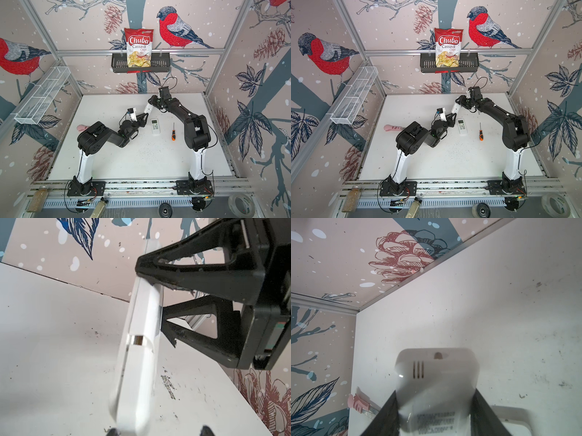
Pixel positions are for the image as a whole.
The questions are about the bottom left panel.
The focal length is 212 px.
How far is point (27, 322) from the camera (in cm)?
26.6
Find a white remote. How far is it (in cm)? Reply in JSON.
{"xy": [138, 385], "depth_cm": 9.9}
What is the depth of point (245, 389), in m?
0.623
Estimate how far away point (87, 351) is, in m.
0.297
